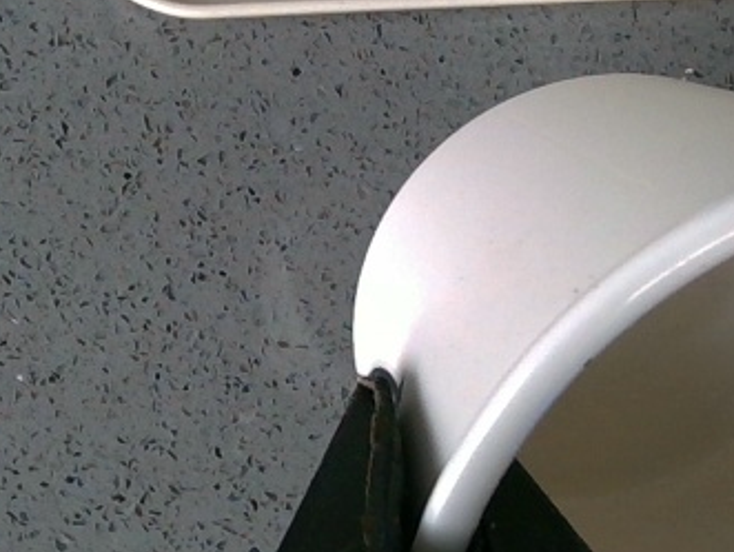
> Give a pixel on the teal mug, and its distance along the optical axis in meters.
I can't see the teal mug here.
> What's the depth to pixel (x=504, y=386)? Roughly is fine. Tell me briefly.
The estimated depth of pixel (x=504, y=386) from the camera is 0.07 m.
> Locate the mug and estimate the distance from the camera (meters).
(x=677, y=258), 0.06 m
